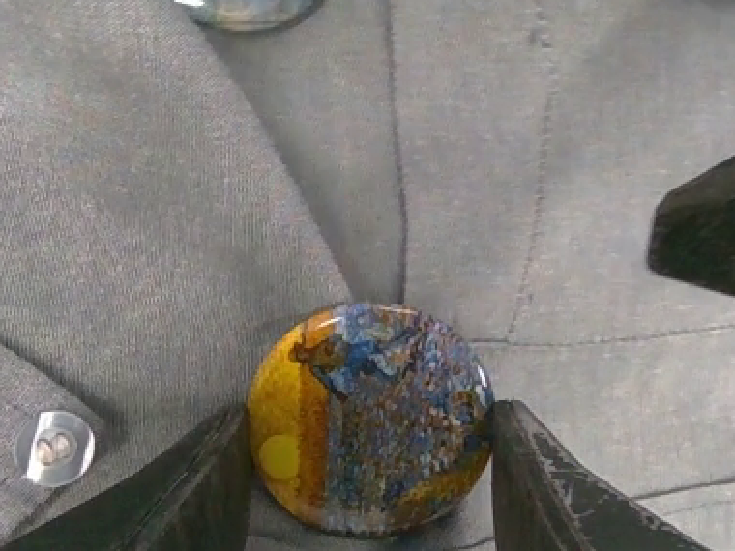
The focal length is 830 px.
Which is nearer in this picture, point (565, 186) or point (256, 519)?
point (256, 519)

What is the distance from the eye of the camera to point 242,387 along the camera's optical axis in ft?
0.483

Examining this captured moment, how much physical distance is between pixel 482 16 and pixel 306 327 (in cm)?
7.1

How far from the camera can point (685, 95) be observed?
18.0cm

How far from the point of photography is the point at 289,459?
141 millimetres

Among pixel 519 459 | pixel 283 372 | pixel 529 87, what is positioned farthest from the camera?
pixel 529 87

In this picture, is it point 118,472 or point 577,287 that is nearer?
point 118,472

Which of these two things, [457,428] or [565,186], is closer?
[457,428]

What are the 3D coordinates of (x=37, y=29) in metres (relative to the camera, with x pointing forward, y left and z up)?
(0.135, 0.052, 0.039)

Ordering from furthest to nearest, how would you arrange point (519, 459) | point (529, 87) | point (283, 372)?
point (529, 87)
point (283, 372)
point (519, 459)

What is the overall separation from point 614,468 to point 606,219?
5.5 cm

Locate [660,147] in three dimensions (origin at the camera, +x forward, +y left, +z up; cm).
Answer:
(17.8, -6.4, 2.8)

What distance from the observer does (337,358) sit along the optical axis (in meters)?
0.139

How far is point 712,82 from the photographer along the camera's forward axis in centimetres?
18.2

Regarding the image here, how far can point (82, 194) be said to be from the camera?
0.137 meters

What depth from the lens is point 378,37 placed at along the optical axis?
15.5cm

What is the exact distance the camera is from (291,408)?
140mm

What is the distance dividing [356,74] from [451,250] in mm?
38

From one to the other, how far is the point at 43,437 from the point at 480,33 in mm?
107

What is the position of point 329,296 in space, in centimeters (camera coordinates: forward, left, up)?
(15.2, 0.7, -0.4)

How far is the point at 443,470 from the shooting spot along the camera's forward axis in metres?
0.143

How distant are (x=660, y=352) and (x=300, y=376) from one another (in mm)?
87

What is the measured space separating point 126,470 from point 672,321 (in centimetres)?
11.7
